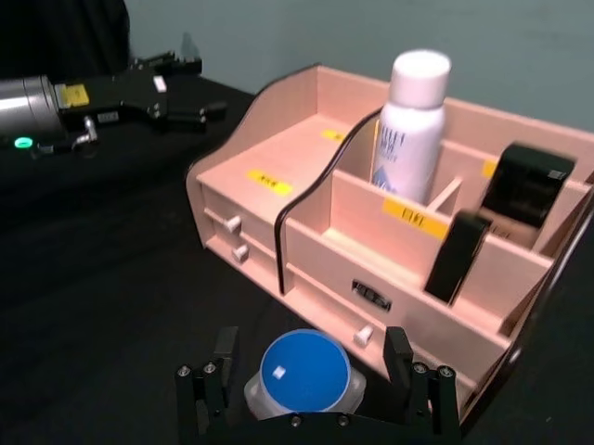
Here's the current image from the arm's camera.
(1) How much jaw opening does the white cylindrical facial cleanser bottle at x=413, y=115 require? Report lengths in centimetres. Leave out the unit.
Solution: 4.1
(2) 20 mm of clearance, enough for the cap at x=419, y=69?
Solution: no
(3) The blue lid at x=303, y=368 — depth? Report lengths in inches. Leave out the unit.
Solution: 8.6
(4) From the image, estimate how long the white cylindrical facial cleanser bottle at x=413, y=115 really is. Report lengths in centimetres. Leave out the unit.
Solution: 9.9
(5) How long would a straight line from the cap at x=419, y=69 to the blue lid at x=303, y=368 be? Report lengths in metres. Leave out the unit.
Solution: 0.193
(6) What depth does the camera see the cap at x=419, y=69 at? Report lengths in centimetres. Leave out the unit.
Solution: 21.9
